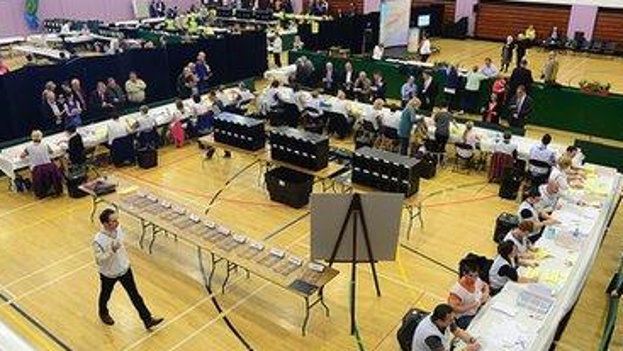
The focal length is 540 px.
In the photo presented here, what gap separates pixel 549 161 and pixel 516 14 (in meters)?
22.5

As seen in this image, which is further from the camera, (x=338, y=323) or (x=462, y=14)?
(x=462, y=14)

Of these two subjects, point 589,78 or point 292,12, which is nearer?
point 589,78

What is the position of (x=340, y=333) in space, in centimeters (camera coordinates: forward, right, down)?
(837, 44, 244)

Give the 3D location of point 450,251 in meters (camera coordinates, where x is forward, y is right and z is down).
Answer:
(10.63, 2.71, 1.50)

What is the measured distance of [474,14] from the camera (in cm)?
3318

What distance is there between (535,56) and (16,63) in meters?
26.0

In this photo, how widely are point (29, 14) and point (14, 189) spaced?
74.2 ft

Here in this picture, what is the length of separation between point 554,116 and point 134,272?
13818 mm

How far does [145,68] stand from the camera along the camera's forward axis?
19290mm

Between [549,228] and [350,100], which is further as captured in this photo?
[350,100]

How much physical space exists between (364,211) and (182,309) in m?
3.68

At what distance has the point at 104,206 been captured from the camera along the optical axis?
12218 mm

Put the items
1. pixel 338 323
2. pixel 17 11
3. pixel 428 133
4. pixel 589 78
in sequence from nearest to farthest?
pixel 338 323 → pixel 428 133 → pixel 589 78 → pixel 17 11

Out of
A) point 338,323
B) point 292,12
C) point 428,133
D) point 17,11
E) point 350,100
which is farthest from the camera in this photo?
point 292,12

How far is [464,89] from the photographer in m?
18.7

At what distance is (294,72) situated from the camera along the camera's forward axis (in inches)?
817

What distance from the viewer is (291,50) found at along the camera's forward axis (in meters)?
25.3

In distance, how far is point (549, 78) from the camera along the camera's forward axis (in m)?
18.2

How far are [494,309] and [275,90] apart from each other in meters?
11.2

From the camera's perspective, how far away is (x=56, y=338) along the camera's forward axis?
8278 mm

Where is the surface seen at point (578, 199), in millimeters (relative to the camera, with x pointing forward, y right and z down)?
(10008, 4870, 440)

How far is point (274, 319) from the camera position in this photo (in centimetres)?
872
